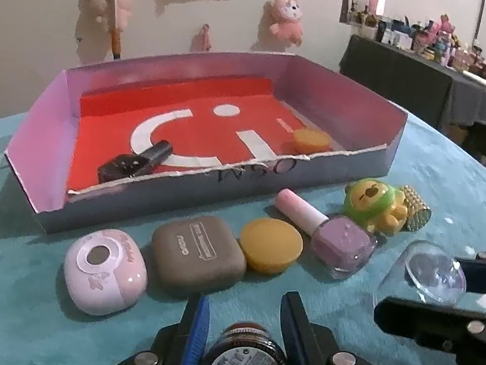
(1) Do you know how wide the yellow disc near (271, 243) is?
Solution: It measures about 1.4 inches.
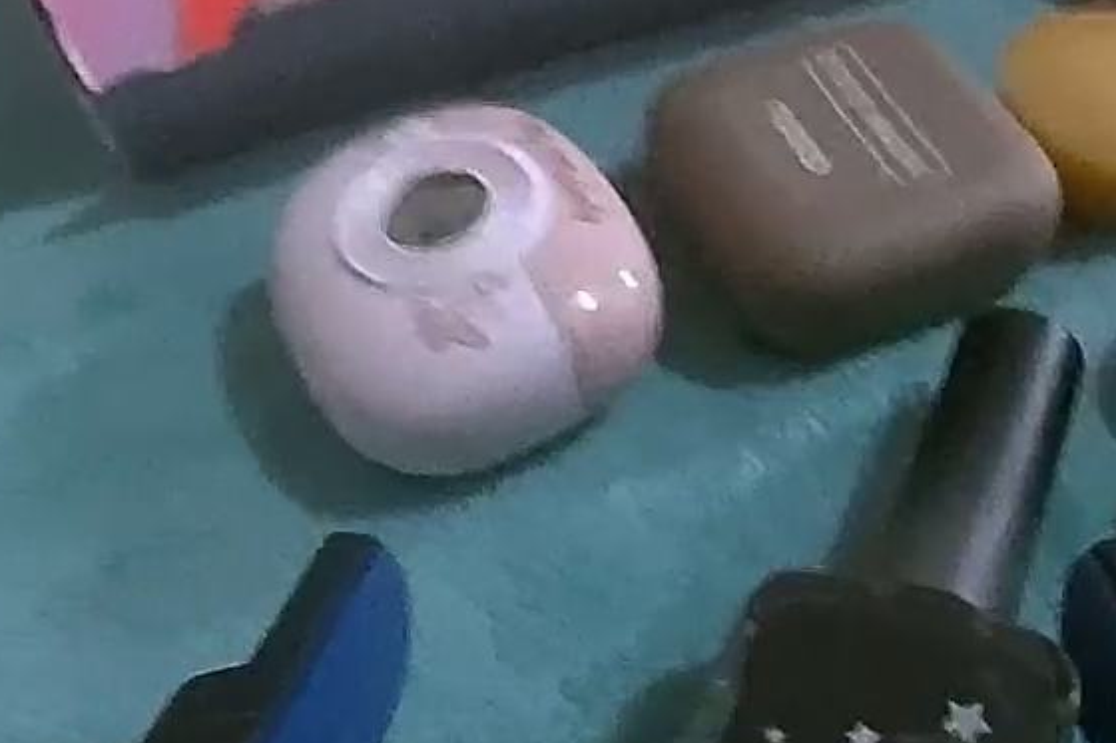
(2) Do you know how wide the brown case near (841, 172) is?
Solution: It measures about 1.9 inches.
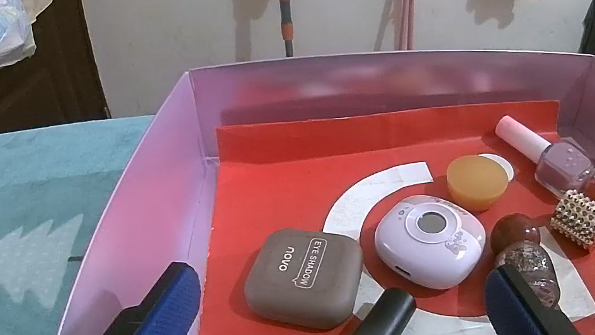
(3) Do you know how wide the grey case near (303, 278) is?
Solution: It measures about 1.9 inches.
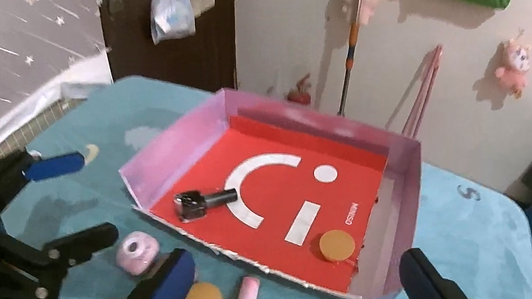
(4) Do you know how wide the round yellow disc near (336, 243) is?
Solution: It measures about 1.5 inches.
